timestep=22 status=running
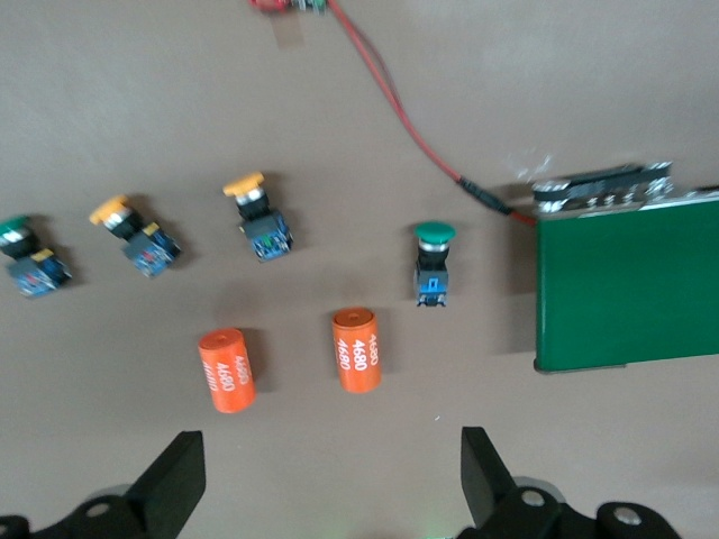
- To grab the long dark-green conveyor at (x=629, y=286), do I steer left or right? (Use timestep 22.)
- Right.
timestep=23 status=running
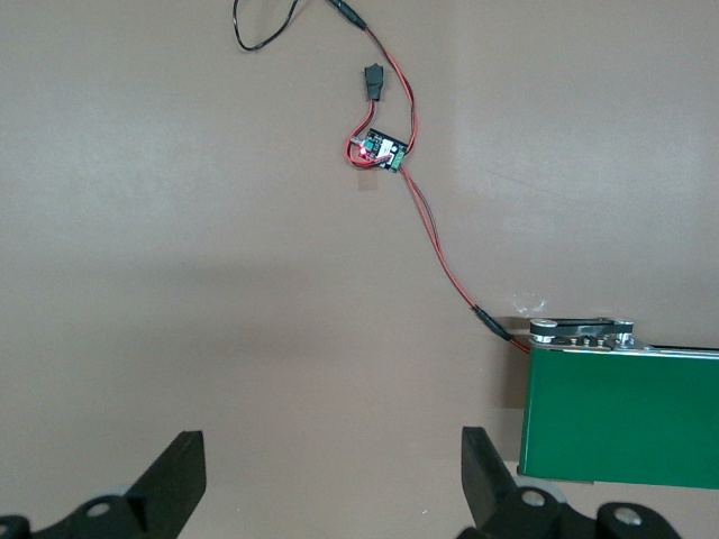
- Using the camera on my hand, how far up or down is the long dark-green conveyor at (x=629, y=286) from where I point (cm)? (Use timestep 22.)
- Up 3.3 centimetres.
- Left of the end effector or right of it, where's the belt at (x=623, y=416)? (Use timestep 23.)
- Right.
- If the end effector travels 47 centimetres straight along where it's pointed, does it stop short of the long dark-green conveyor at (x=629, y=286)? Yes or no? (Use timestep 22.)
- No.
